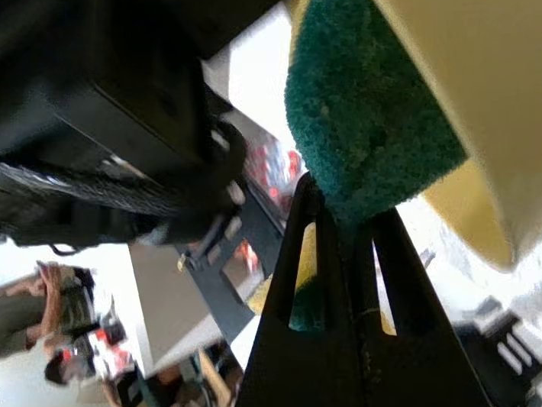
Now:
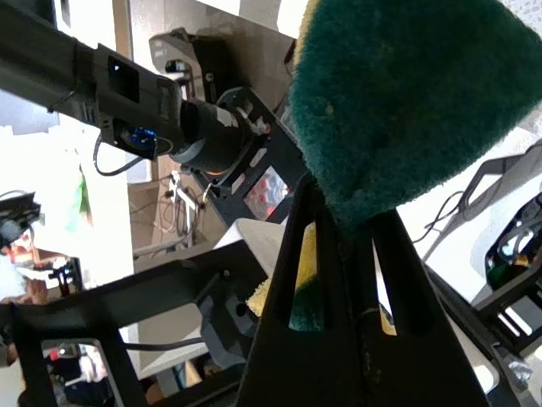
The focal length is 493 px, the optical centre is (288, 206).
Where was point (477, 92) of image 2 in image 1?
moved
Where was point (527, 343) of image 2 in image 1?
[539, 371]
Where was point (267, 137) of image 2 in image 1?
[241, 207]
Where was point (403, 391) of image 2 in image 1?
on the gripper
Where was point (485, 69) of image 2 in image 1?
moved
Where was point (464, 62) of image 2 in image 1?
moved
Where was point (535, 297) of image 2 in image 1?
out of view
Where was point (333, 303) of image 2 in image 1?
on the gripper
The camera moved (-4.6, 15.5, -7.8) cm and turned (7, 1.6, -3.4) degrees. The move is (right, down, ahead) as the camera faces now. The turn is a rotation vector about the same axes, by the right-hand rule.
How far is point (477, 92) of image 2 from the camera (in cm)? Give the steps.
Match in image 1: it moved, so can't triangulate
Depth ~ 9.9 cm
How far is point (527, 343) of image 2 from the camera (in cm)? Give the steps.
Match in image 1: (539, 371)
Lens distortion: small
Without the rotation = (539, 371) rotated by (-7, -1.6, 3.4) degrees = (522, 453)
Shift in y = 453 - 343 = 110 px
Pixels from centre = 453 - 206 = 247 px
Depth = (focal length * move down - pixels from centre * move ahead) / shift = (493 * 15.5 - 247 * (-7.8)) / 110 = (7641.5 - (-1926.6)) / 110 = 9568.1 / 110 = 87.0 cm
